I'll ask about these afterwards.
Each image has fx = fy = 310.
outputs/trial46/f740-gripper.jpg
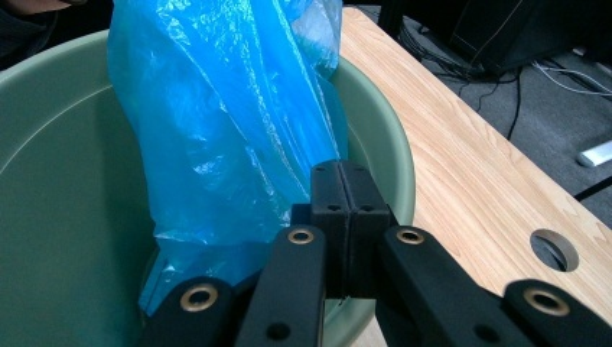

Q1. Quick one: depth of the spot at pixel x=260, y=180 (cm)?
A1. 11 cm

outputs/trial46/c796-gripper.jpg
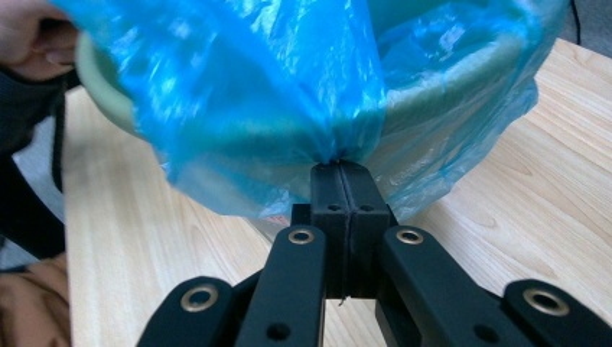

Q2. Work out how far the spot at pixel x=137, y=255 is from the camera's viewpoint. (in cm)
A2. 30 cm

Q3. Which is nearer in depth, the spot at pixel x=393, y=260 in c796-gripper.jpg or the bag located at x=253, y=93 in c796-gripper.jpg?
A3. the spot at pixel x=393, y=260 in c796-gripper.jpg

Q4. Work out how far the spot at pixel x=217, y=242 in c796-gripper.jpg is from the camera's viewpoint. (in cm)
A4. 30 cm

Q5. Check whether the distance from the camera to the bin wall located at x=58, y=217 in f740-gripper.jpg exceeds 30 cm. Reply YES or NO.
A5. NO

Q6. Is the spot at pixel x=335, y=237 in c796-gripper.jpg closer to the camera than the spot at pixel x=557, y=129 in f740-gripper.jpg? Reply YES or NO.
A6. YES

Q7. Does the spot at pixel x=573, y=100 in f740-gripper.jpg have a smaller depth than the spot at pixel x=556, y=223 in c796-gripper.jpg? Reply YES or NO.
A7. NO

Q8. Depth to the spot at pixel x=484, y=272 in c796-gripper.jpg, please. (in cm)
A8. 24 cm

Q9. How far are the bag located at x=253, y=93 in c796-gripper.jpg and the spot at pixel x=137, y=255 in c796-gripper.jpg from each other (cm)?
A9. 27 cm

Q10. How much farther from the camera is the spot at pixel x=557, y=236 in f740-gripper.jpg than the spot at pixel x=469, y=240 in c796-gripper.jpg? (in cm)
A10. 10 cm

